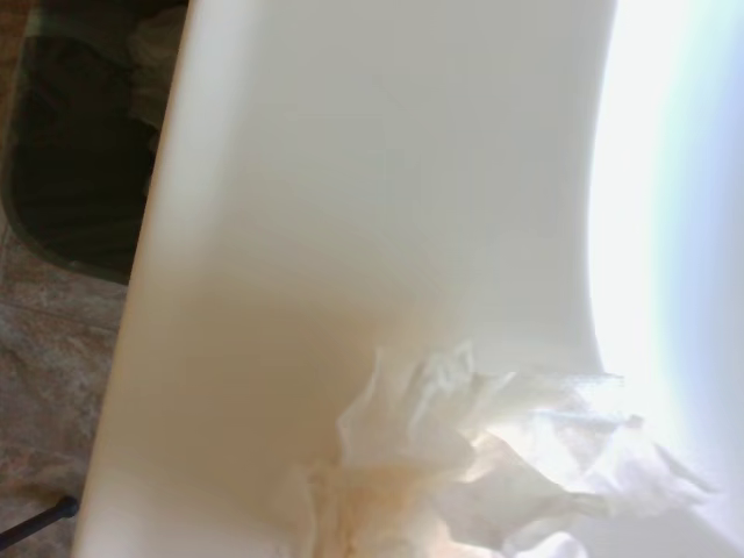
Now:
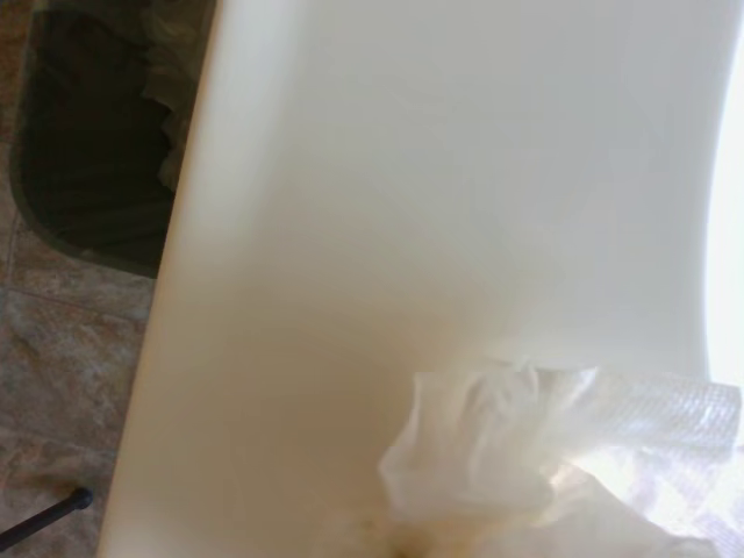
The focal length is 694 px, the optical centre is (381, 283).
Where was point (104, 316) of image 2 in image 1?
[90, 328]
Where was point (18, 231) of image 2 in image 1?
[7, 245]
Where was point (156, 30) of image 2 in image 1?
[142, 54]
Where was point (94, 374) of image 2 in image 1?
[81, 385]
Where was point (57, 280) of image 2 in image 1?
[45, 293]
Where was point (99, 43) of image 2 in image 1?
[87, 66]
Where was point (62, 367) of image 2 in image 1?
[49, 378]
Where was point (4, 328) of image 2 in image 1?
out of view
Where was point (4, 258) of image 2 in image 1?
out of view
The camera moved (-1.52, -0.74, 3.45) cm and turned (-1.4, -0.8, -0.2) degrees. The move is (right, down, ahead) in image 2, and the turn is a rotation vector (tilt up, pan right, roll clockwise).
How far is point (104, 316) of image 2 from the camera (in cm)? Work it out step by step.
Match in image 1: (90, 328)
Lens distortion: small
Corrected for the turn = (90, 328) rotated by (1.4, 0.8, 0.2) degrees = (102, 310)
Disparity in y = 310 − 316 = -6 px, too small to triangulate
Depth by eye ≈ 93.0 cm
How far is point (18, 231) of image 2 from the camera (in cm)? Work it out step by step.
Match in image 1: (7, 245)
Lens distortion: small
Corrected for the turn = (7, 245) rotated by (1.4, 0.8, 0.2) degrees = (19, 227)
Disparity in y = 227 − 231 = -4 px, too small to triangulate
Depth by eye ≈ 91.1 cm
